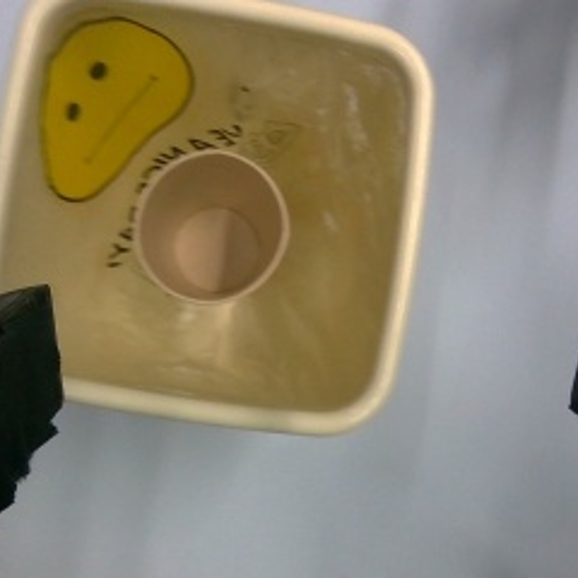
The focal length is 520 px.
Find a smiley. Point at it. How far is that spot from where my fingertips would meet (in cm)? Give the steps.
Where the fingertips would meet: at (314, 319), depth ≈ 11.2 cm
Smiley: at (111, 102), depth ≈ 23.6 cm
Forward = object depth - fingertip depth = 23.6 - 11.2 = 12.4 cm
Right of the fingertips ≈ -8.0 cm
Down from the fingertips ≈ -9.1 cm
Straight-line distance = √(forward² + right² + down²) = √(12.4² + (-8.0)² + (-9.1)²) = 17.3 cm
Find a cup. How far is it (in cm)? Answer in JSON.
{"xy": [213, 225], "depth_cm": 31.8}
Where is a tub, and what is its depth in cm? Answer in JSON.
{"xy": [239, 410], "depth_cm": 18.7}
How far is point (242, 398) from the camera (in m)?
0.20
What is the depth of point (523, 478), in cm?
33.6
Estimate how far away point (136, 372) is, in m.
0.22
